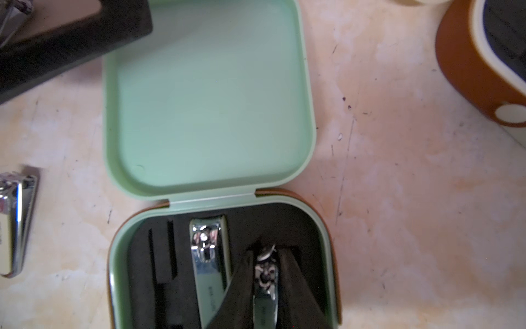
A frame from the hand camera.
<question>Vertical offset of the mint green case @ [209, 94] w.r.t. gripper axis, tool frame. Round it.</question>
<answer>3 inches up.</answer>
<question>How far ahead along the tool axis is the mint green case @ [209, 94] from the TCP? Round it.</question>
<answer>2 inches.</answer>
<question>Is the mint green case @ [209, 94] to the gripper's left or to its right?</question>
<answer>Left.</answer>
